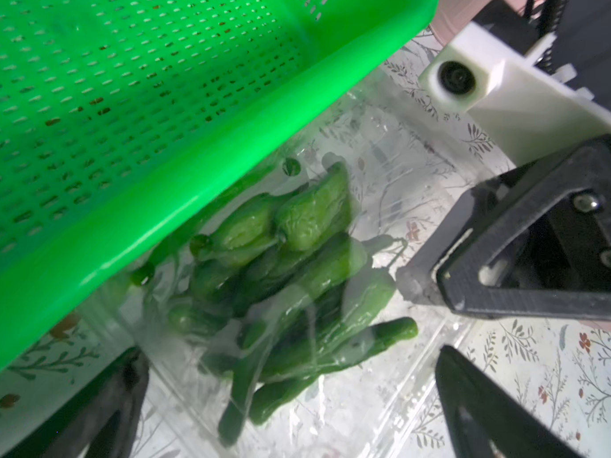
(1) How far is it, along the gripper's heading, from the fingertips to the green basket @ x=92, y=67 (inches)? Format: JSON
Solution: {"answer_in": 4.9}
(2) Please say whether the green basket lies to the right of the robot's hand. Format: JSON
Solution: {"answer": false}
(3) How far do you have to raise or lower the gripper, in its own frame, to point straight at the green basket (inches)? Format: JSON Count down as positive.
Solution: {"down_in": -2.8}
